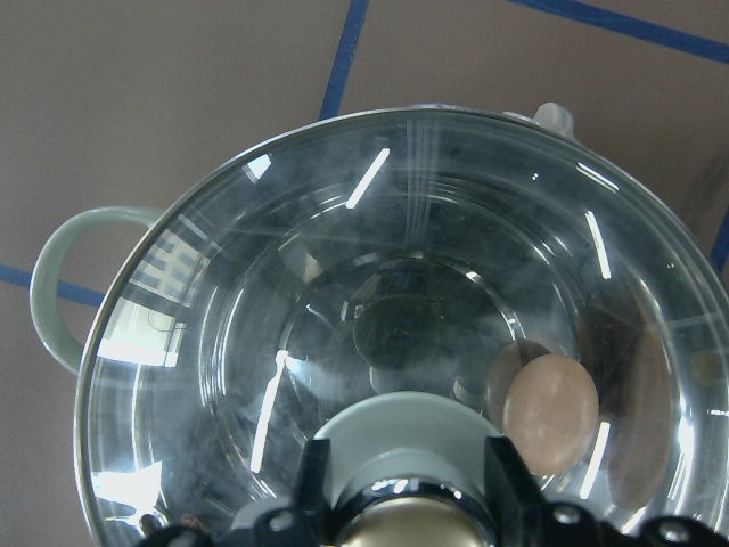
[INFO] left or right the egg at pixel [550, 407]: Right
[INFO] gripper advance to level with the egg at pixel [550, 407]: 80 mm
